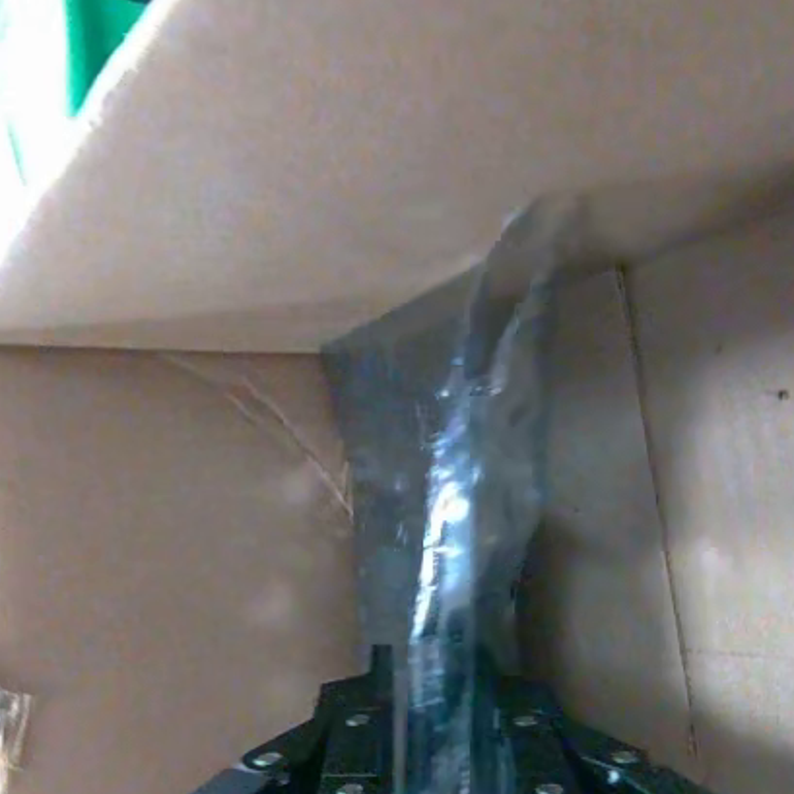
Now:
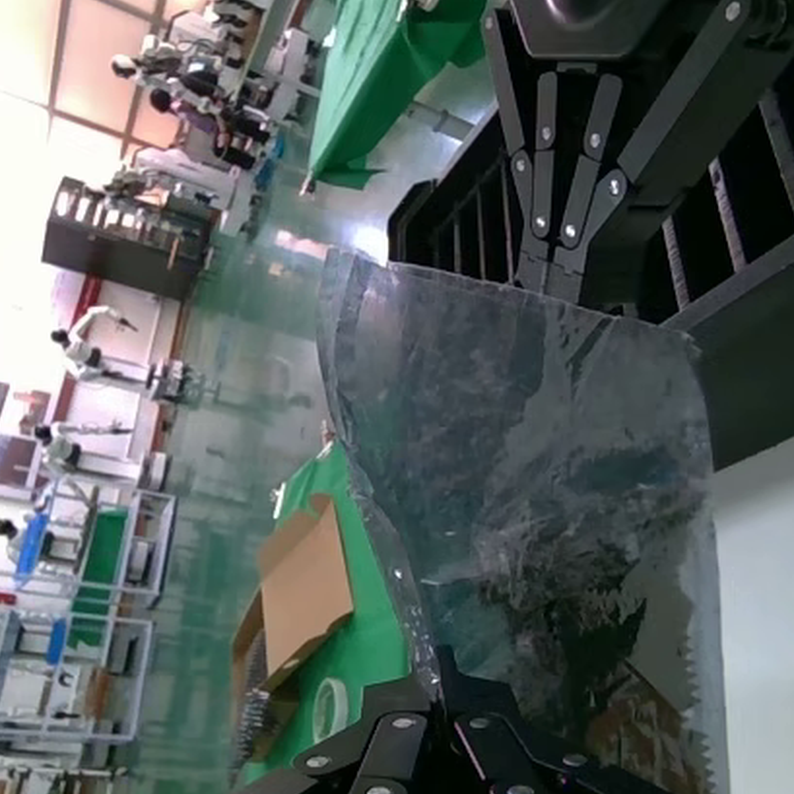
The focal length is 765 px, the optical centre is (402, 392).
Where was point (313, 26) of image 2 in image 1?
out of view
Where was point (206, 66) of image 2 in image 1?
out of view
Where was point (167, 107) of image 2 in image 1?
out of view
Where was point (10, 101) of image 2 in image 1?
out of view
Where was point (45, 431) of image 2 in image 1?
out of view
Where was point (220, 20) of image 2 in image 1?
out of view
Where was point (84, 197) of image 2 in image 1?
out of view
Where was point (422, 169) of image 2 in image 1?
out of view
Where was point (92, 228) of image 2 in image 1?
out of view
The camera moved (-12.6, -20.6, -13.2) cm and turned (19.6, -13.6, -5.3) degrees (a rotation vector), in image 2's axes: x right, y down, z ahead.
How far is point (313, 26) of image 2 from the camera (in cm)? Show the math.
Match in image 1: out of view, so can't triangulate
Depth by eye ≈ 624.2 cm
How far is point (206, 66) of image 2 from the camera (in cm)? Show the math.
Match in image 1: out of view, so can't triangulate
Depth by eye ≈ 548.6 cm
